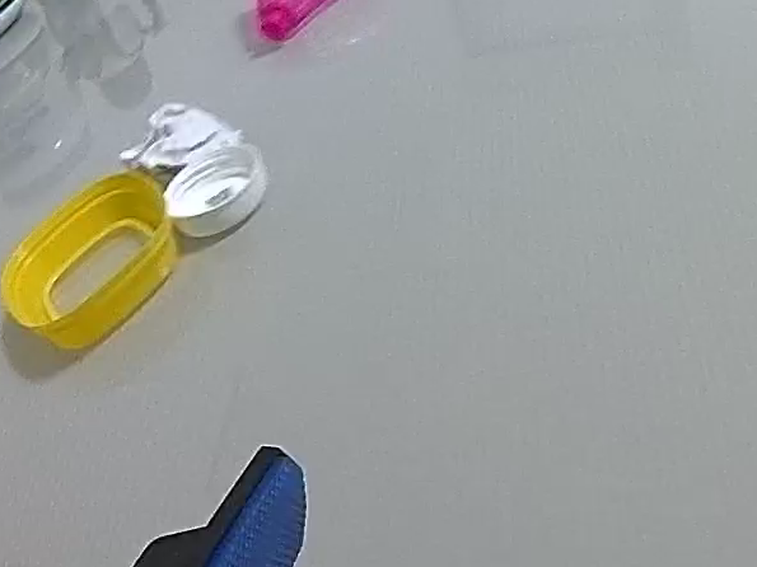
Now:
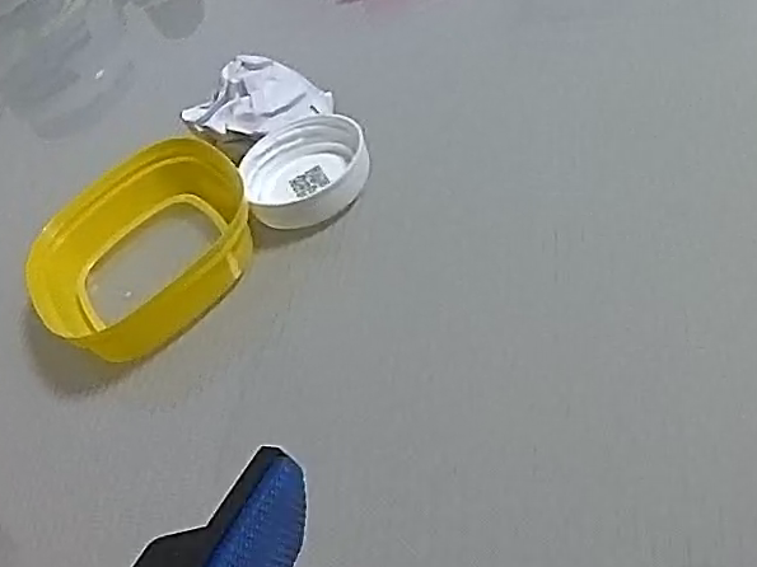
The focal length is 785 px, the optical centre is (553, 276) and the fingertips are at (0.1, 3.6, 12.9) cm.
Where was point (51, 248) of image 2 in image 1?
[22, 266]
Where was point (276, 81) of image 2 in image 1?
[194, 123]
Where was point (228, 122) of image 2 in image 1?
[156, 158]
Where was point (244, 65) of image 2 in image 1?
[168, 112]
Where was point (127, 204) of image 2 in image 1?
[83, 228]
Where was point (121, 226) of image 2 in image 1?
[77, 249]
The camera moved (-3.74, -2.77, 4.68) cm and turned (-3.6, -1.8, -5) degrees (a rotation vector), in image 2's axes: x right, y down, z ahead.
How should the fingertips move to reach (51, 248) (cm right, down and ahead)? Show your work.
Match in image 1: (22, 266)
Lens distortion: too large to triangulate
Depth: about 20.9 cm
Right of the camera: about -15.7 cm
Down from the camera: about -0.9 cm
Offset = (right, down, depth) - fingertips = (-15.7, -0.9, 20.9) - (0.1, 3.6, 12.9) = (-15.8, -4.5, 8.0) cm
Between the fingers? no
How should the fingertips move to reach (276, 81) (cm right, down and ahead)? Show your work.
Match in image 1: (194, 123)
Lens distortion: too large to triangulate
Depth: about 23.8 cm
Right of the camera: about -9.0 cm
Down from the camera: about -6.3 cm
Offset = (right, down, depth) - fingertips = (-9.0, -6.3, 23.8) - (0.1, 3.6, 12.9) = (-9.1, -9.9, 10.9) cm
Between the fingers? no
